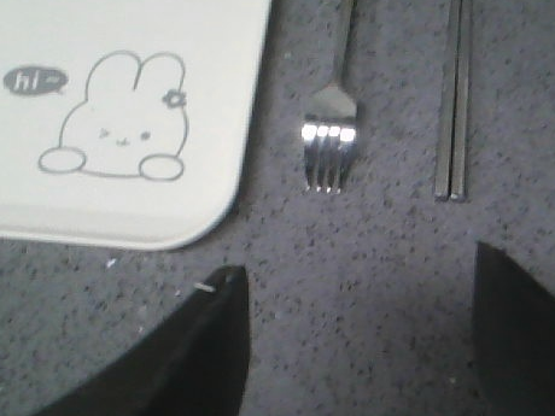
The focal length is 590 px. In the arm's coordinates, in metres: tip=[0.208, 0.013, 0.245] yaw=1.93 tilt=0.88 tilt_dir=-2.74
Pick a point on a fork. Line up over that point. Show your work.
Fork: at (328, 132)
Spot straight below the gripper: (384, 397)
Error right in the picture ≈ -0.023 m
Error up in the picture ≈ 0.115 m
Picture right, in the arm's axes = (cos(yaw), sin(yaw)) = (cos(1.93), sin(1.93)) = (-0.352, 0.936)
Picture up, in the arm's axes = (-sin(yaw), cos(yaw)) = (-0.936, -0.352)
Move = error right * picture right + error up * picture up = -0.023 * (-0.352, 0.936) + 0.115 * (-0.936, -0.352) = (-0.100, -0.062) m
Target = tip + move = (0.208, 0.013) + (-0.100, -0.062) = (0.108, -0.049) m
Length of the move = sqrt((-0.100)^2 + (-0.062)^2) = 0.118 m
Lined up to begin with (within 0.02 m)? 0.118 >= 0.02, so no
